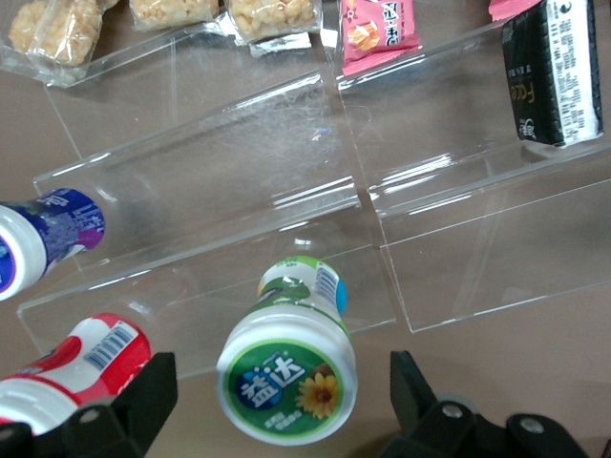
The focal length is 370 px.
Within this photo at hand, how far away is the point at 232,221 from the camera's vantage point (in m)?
0.363

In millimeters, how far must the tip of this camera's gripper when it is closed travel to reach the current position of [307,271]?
50

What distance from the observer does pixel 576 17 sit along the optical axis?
175 mm

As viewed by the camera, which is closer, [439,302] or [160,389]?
[160,389]

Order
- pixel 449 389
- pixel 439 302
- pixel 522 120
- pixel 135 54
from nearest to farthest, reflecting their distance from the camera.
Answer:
pixel 522 120 → pixel 135 54 → pixel 439 302 → pixel 449 389

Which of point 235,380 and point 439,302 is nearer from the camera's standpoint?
point 235,380

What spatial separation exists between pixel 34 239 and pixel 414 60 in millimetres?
309

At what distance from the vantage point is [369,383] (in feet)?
1.327

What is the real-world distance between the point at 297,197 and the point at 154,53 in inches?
7.16

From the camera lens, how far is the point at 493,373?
391mm

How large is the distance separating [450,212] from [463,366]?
17.2 cm

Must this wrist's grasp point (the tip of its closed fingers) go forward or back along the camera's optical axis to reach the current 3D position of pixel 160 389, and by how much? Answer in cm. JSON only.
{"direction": "back", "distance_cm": 2.9}

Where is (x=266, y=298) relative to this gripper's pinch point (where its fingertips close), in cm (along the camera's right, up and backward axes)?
(-0.9, 2.3, -0.9)

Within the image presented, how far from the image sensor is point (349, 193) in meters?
0.348

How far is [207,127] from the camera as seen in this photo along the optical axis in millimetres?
341

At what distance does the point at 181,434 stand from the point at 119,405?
402 millimetres

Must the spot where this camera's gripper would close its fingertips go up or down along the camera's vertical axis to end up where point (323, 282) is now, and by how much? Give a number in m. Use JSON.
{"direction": "up", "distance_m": 0.026}

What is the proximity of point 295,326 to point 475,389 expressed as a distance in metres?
0.351

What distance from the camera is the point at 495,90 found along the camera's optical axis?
0.317 m

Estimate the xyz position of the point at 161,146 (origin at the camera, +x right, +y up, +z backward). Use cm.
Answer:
(-14.1, 7.9, -34.9)

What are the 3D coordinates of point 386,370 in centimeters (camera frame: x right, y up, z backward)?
(8.3, -15.4, -39.9)

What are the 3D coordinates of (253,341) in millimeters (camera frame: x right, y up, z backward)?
(-21, -41, -135)

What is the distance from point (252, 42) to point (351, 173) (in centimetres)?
13.8

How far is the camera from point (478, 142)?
32.9cm

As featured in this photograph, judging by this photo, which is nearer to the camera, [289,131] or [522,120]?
[522,120]

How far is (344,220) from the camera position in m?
0.356

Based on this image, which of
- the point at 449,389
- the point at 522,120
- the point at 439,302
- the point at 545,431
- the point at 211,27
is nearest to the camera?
the point at 545,431
